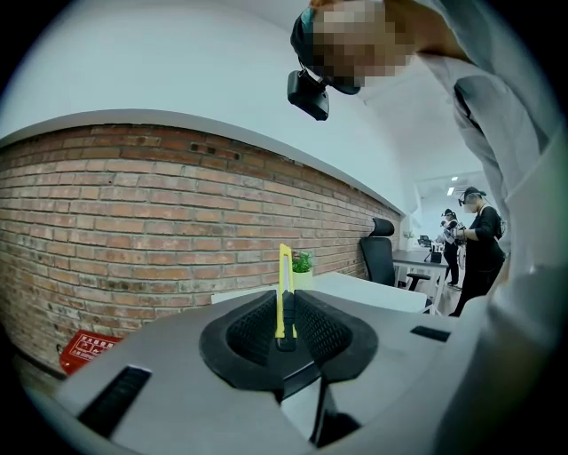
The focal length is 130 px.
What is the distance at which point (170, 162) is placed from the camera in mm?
425

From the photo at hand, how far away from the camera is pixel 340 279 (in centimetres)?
76.8

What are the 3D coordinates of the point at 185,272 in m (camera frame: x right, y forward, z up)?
(-0.410, 0.458, -0.190)

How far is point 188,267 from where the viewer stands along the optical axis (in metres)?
0.47

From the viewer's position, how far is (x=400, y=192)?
181.5 cm

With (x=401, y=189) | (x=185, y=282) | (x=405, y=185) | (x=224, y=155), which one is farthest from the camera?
(x=405, y=185)

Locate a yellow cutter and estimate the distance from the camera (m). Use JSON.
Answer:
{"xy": [285, 285], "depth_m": 0.120}

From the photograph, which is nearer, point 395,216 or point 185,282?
point 185,282

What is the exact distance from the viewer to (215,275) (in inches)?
20.59

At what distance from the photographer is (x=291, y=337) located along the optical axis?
9.2cm

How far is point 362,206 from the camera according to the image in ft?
4.07

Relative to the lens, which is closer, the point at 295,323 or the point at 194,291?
the point at 295,323

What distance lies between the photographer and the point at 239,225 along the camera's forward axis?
58.8 cm

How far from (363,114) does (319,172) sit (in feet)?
4.14

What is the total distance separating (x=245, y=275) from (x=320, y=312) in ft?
1.94

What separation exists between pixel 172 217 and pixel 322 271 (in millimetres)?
900

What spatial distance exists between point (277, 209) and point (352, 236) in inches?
30.52

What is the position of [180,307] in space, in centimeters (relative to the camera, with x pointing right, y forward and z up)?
(-45.1, 43.2, -35.1)
